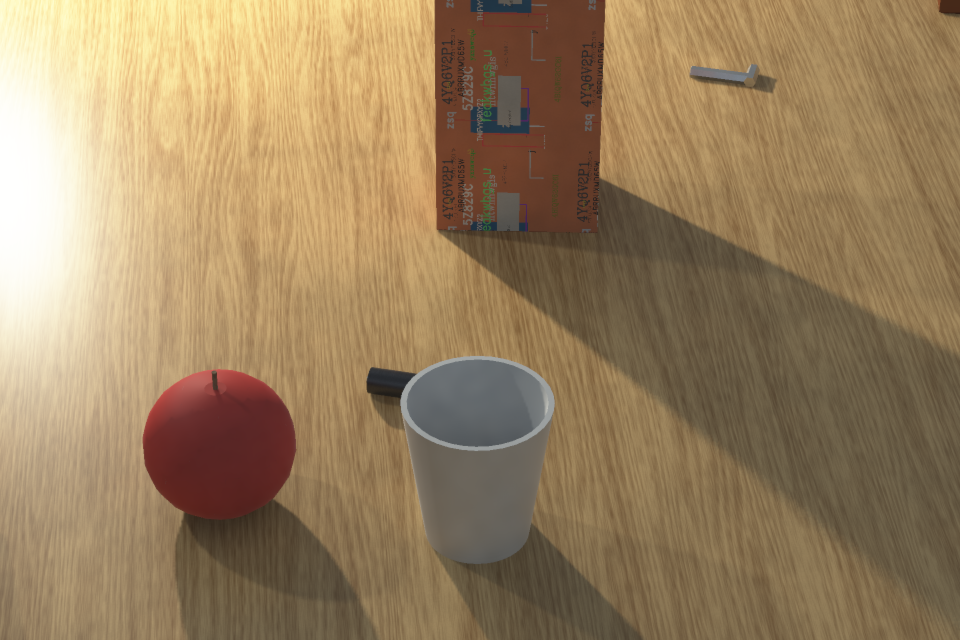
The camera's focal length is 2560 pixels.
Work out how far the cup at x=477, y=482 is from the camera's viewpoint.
1.22 m
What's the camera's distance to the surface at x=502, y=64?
1.43 m
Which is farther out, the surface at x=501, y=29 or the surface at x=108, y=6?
the surface at x=108, y=6
